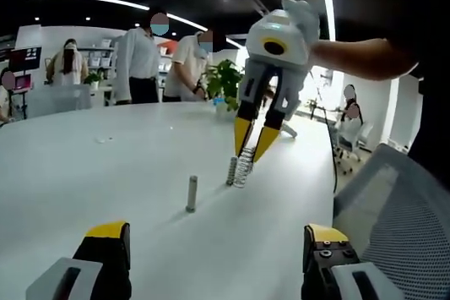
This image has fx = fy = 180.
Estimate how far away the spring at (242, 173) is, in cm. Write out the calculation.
True span ≈ 5.2 cm
Edges: (240, 187), (248, 148)
Span in pixels = sqrt((248 - 240)^2 + (187 - 148)^2) = 40 px
Distance = focal length * true span / span in pixels = 180 * 5.2 / 40 = 23.4 cm
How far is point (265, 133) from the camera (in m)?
0.21
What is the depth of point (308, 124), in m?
1.33
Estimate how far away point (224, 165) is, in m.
0.43
